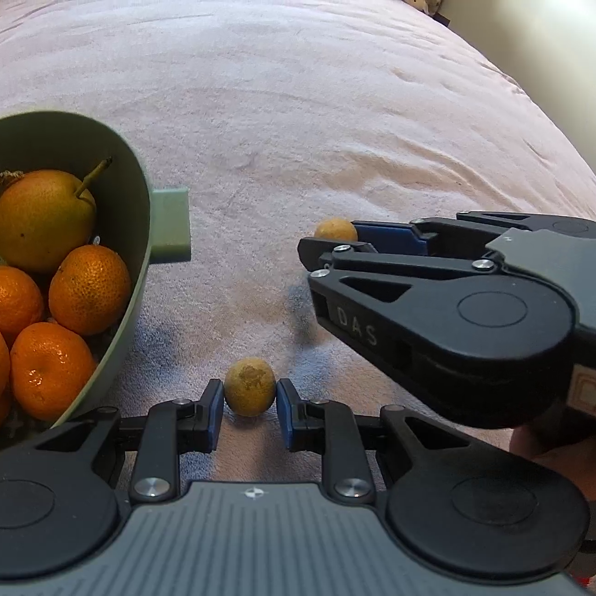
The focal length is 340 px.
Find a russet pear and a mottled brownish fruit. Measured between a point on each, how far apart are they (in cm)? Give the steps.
Russet pear: pixel (41, 218), depth ≈ 14.3 cm
Mottled brownish fruit: pixel (251, 386), depth ≈ 14.4 cm
Offset in the image plane ≈ 13.1 cm
Depth offset = 14.4 − 14.3 = 0.1 cm
Distance = √(offset in the image plane² + depth offset²) = √(13.1² + 0.1²) = 13.1 cm
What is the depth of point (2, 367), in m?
0.117
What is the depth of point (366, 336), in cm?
9.2
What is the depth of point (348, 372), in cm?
18.5
